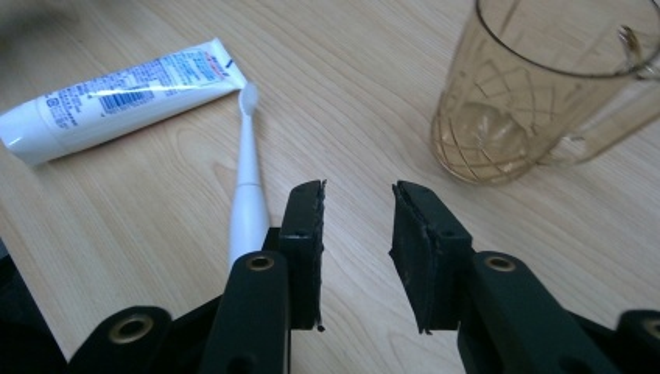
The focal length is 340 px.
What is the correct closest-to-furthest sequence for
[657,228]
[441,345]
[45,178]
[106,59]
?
1. [441,345]
2. [657,228]
3. [45,178]
4. [106,59]

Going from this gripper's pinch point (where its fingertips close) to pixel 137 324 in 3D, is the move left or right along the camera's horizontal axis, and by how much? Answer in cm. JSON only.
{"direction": "left", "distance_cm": 4.2}

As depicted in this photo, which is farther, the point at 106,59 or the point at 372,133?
the point at 106,59

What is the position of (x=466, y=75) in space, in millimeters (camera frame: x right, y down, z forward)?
(67, -54, 164)

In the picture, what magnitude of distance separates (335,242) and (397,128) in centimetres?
9.5

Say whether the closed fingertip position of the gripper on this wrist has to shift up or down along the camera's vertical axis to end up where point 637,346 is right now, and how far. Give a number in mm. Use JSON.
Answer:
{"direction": "down", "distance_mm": 19}

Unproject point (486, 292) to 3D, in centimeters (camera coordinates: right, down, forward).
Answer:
(2.9, 2.0, 6.3)

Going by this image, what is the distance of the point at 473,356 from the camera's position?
0.217 ft

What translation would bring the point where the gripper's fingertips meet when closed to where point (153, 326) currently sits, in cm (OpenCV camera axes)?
(-3.9, 1.7, -5.5)

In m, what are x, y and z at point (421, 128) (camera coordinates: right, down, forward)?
(0.066, -0.042, 0.242)

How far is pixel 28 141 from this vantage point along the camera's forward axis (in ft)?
0.684

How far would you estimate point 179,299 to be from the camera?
193 mm

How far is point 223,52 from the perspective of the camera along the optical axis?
269 millimetres

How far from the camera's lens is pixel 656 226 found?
0.205 m

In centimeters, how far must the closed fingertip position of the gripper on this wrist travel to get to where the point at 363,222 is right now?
10.1

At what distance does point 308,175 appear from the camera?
22.7cm

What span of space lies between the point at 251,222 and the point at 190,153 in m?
0.077

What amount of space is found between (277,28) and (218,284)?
217mm

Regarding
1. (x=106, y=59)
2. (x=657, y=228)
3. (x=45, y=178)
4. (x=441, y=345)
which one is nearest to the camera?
(x=441, y=345)

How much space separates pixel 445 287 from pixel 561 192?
7.44 inches

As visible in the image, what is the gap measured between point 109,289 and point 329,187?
144 mm

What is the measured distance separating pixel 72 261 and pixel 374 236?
0.185 meters

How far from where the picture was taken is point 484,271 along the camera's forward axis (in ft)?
0.221

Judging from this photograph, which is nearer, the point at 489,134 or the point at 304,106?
the point at 489,134

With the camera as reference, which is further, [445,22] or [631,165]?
[445,22]

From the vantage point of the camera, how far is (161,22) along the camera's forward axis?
30.0 cm

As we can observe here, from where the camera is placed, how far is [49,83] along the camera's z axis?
271mm
